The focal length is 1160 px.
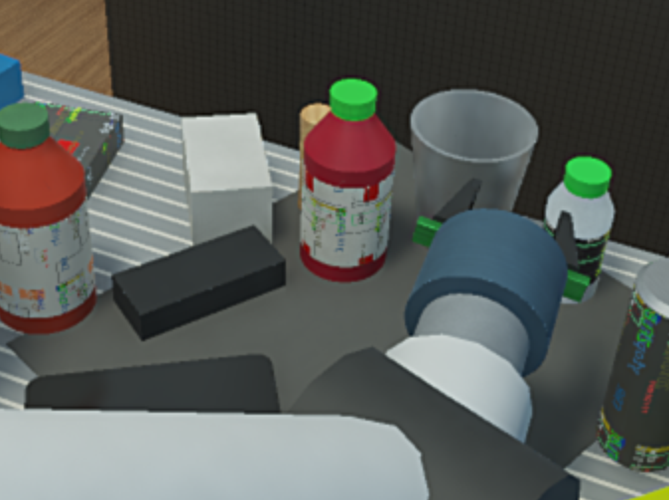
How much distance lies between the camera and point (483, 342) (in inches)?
22.22

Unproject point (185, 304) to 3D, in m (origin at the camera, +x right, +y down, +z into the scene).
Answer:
(-0.097, 0.035, 0.778)

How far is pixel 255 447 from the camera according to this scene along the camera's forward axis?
16.96 inches

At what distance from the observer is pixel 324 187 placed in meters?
0.778

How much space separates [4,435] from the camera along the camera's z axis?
368 mm

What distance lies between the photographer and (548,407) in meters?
0.744

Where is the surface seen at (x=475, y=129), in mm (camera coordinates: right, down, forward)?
(105, -89, 856)

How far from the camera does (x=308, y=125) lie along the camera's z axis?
0.832 m

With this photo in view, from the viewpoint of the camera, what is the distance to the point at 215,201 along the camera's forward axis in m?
0.818

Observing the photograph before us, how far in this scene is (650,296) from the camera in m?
0.630

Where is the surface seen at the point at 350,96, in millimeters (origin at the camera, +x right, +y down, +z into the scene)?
(10, -101, 756)

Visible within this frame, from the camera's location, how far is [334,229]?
2.616 ft
